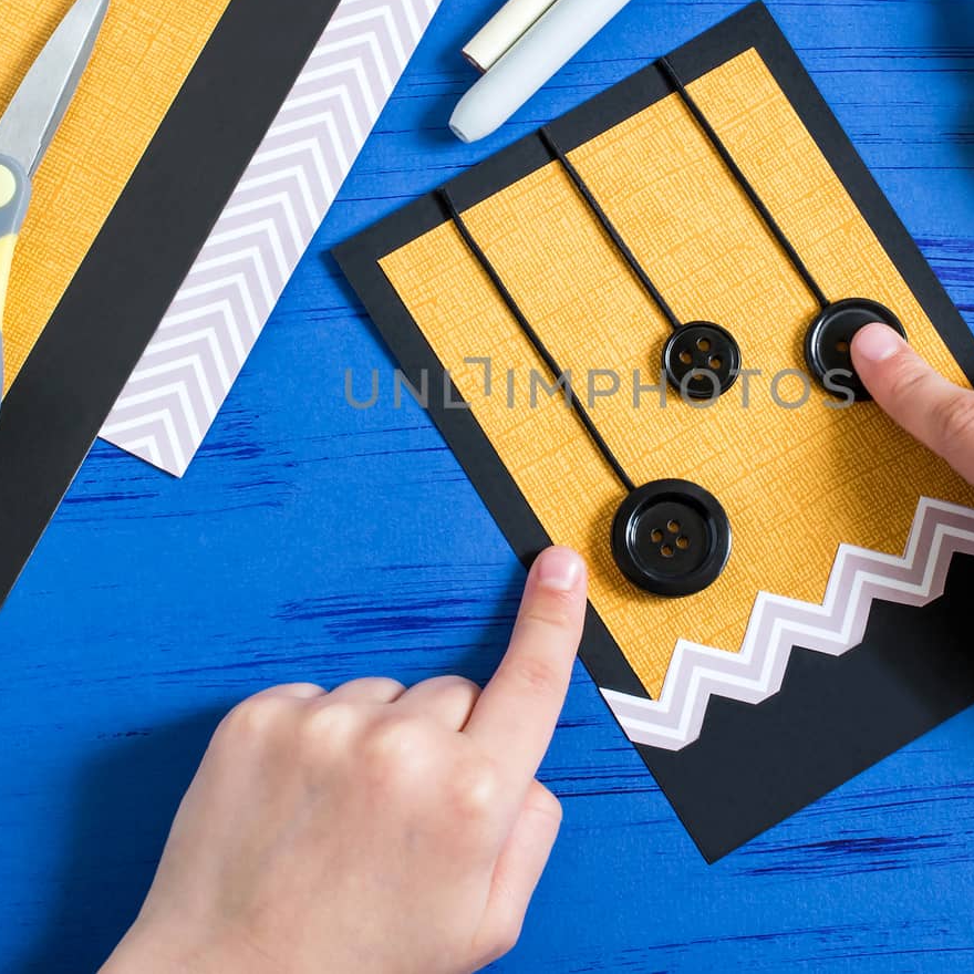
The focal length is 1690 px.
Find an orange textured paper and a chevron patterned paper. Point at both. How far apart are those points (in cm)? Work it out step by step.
Orange textured paper: pixel (621, 332), depth ~ 39.5 cm
Chevron patterned paper: pixel (812, 622), depth ~ 39.4 cm
Difference in the image plane ~ 8.1 cm
Depth difference = 39.5 - 39.4 = 0.1 cm
Straight-line distance = sqrt(difference in the image plane**2 + depth difference**2) = sqrt(8.1**2 + 0.1**2) = 8.1 cm
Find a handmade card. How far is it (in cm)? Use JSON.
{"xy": [713, 422], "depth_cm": 39.5}
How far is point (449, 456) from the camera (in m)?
0.397
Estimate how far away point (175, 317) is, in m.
0.390
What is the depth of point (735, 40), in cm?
40.1
